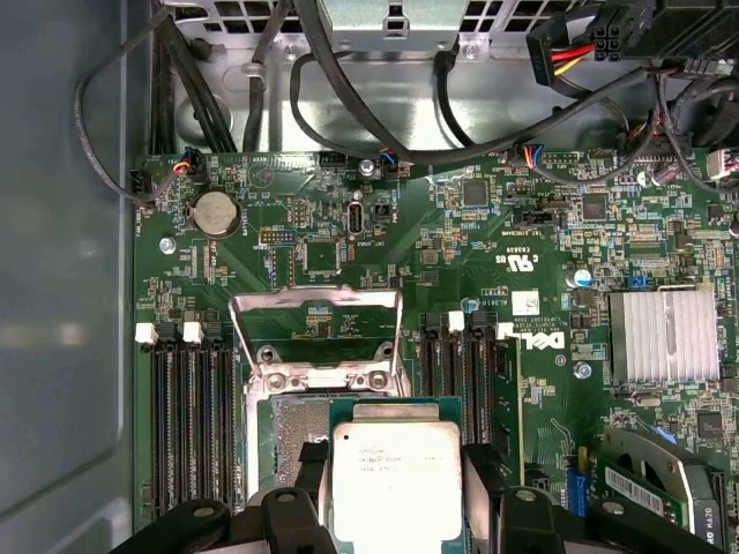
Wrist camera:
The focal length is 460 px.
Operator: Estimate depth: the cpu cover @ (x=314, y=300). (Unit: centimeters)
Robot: 21.4 cm
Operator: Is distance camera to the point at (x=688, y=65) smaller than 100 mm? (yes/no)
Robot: No
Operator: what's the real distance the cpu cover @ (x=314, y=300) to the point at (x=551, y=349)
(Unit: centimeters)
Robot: 11.5 cm
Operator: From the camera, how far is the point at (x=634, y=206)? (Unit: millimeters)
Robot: 221 mm
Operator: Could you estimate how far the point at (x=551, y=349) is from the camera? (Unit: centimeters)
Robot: 21.7 cm
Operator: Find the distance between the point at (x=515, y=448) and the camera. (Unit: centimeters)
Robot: 18.6 cm
